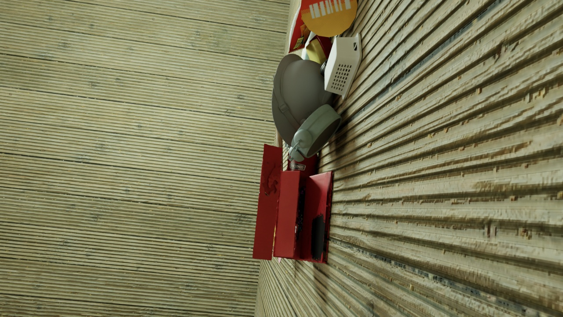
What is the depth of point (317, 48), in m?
1.07
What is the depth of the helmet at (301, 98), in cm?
100.1
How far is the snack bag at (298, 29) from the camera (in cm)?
106.1
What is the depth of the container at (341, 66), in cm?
85.8
